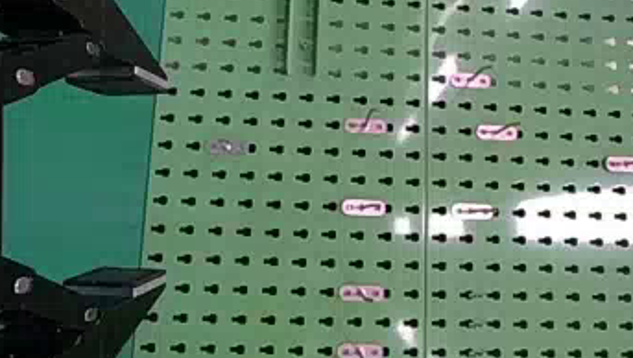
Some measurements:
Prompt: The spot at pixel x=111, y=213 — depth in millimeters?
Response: Approx. 796 mm.

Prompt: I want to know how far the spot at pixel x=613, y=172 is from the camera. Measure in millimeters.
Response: Approx. 808 mm.

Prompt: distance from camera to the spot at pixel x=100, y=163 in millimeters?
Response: Approx. 803 mm.

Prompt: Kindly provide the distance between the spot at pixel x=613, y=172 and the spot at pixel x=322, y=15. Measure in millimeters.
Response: Approx. 700 mm.

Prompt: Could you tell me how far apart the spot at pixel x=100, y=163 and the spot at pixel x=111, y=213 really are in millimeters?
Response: Approx. 101 mm.

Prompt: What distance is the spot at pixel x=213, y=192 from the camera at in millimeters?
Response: Approx. 801 mm.

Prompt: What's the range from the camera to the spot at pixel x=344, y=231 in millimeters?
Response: Approx. 792 mm.

